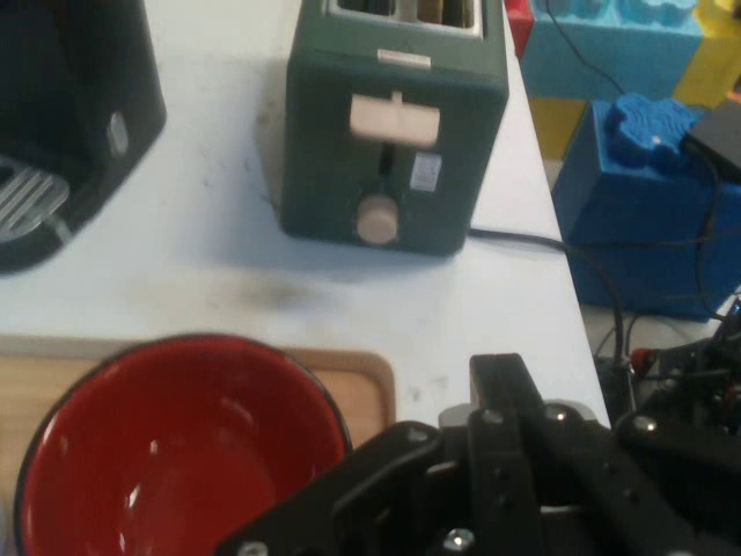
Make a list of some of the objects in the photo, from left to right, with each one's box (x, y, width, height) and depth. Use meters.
- wooden tray: [0, 350, 395, 179], 0.446 m
- black coffee machine: [0, 0, 166, 272], 0.449 m
- red bowl: [15, 336, 335, 220], 0.385 m
- green toaster: [280, 0, 228, 255], 0.393 m
- blue toy block: [521, 0, 182, 101], 1.214 m
- yellow toy block: [529, 97, 58, 63], 1.351 m
- blue toy block: [553, 94, 188, 227], 0.980 m
- yellow toy block: [674, 0, 67, 108], 1.253 m

